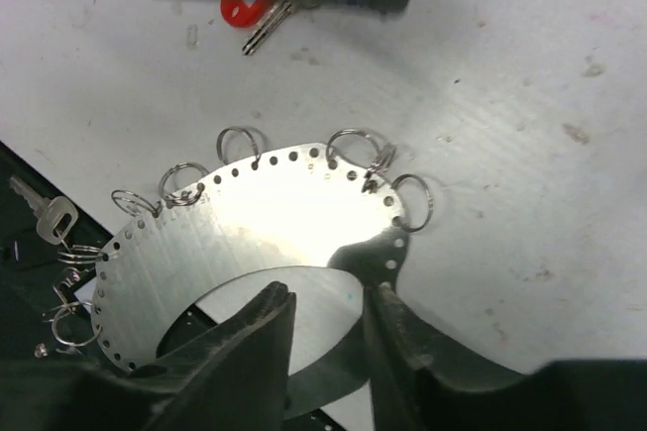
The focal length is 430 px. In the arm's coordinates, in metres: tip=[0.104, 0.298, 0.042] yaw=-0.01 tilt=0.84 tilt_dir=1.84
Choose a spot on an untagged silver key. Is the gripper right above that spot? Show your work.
Untagged silver key: pixel (56, 215)
Where the gripper would land: (356, 272)
Offset right in the image ≈ -0.169 m
Offset up in the image ≈ 0.023 m
Image right, in the arm's axes = (cos(yaw), sin(yaw)) = (cos(-0.01), sin(-0.01)) = (1.000, -0.010)
Image up, in the arm's axes = (-sin(yaw), cos(yaw)) = (0.010, 1.000)
Move = offset right × image right + offset up × image up = -0.169 × (1.000, -0.010) + 0.023 × (0.010, 1.000) = (-0.169, 0.025) m
Target = tip + move = (0.104, 0.298) + (-0.169, 0.025) = (-0.065, 0.323) m
Distance to move = √((-0.169)² + 0.025²) = 0.171 m
Lined up (within 0.02 m)? 0.171 ≥ 0.02, so no
